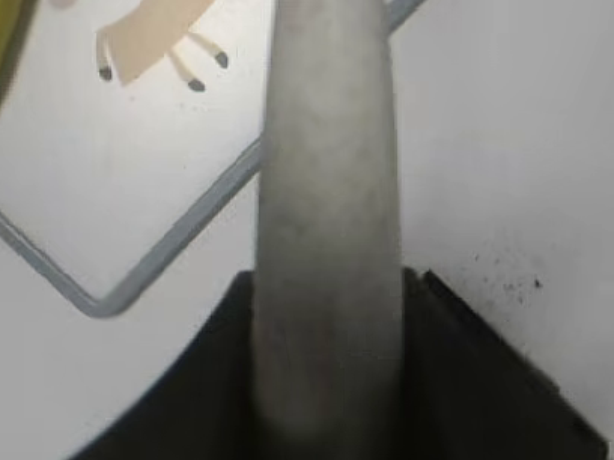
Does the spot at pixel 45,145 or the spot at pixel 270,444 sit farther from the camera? the spot at pixel 45,145
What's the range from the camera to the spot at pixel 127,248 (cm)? 33.0cm
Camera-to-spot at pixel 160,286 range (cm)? 33.7cm
